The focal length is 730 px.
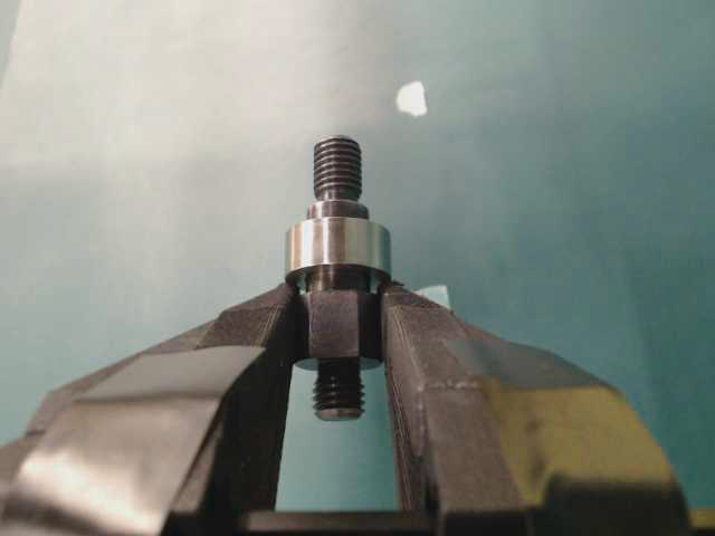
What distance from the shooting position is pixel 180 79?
28.2 cm

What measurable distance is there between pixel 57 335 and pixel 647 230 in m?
0.198

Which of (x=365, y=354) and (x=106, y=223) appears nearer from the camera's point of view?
(x=365, y=354)

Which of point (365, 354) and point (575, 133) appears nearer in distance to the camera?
point (365, 354)

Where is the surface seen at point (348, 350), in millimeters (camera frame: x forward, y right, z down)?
(141, -1, 14)

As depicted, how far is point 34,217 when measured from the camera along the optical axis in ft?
0.874

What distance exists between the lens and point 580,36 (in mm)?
268

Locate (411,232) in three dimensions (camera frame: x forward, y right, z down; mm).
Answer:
(242, 20, -15)

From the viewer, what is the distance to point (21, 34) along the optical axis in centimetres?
30.3

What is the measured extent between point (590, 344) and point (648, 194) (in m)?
0.055

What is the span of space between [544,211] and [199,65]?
0.145 m

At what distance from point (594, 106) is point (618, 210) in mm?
42

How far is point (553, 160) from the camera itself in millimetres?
246

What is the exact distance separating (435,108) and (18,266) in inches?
6.27

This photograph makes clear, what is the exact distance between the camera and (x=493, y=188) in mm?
245

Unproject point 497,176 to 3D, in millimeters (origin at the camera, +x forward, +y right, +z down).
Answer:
(246, 49, -34)

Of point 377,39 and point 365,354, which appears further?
point 377,39

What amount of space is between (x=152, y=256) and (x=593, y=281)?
148mm

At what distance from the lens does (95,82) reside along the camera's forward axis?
288 mm

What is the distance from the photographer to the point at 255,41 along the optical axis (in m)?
0.285

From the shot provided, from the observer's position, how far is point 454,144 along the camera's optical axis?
253mm
